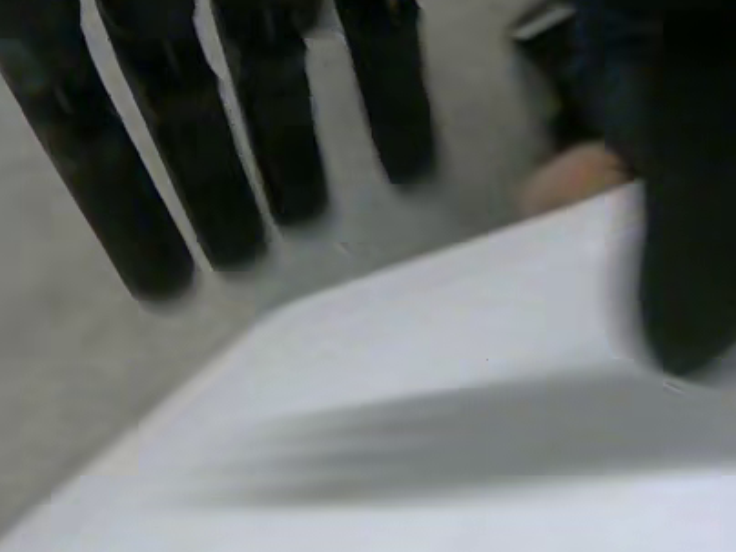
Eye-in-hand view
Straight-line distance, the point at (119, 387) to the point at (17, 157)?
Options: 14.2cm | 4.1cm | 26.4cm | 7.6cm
26.4cm
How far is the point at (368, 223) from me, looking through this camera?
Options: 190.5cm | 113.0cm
113.0cm
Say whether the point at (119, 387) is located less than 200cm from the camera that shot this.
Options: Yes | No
Yes
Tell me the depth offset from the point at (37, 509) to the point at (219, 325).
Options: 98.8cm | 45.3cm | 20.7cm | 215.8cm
20.7cm
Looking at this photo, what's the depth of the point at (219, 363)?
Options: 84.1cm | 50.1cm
84.1cm
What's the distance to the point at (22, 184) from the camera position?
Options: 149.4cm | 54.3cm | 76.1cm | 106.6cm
76.1cm
